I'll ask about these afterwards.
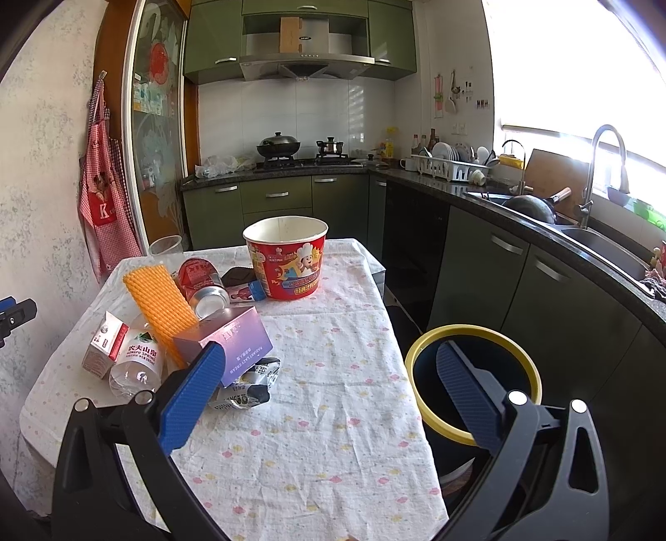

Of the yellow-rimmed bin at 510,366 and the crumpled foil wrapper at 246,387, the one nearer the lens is the crumpled foil wrapper.
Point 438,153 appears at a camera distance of 136.1 cm.
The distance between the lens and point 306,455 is 18.7 cm.
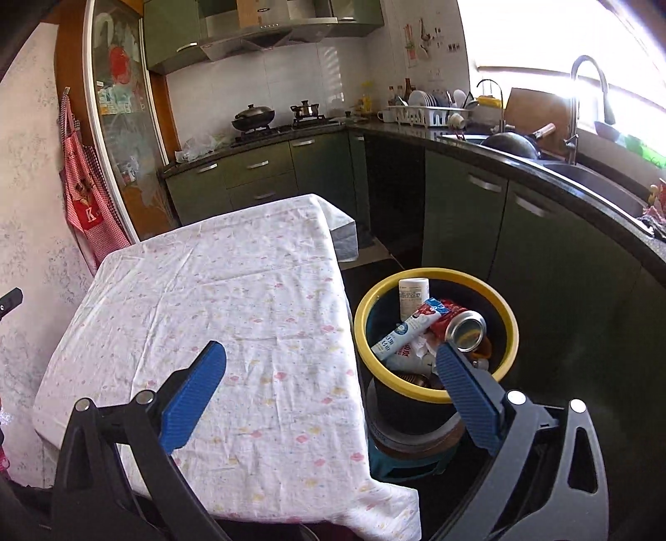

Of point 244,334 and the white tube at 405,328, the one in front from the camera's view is point 244,334.
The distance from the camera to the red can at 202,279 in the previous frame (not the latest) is 34.7 cm.
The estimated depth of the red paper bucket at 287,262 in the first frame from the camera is 36.5 cm.
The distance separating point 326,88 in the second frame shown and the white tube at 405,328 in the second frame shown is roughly 209.6 cm.
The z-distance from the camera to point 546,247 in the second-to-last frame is 47.9 cm.
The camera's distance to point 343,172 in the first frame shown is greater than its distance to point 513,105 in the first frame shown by 67.2 cm.
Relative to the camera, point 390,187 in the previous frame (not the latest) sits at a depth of 134.3 cm.
